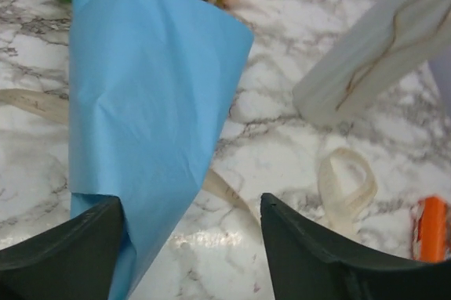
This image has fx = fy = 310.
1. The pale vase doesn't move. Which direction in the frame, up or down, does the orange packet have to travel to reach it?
up
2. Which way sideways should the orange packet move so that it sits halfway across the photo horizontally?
left
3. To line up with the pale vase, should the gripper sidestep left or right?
right
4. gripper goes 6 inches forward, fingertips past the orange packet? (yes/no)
Yes
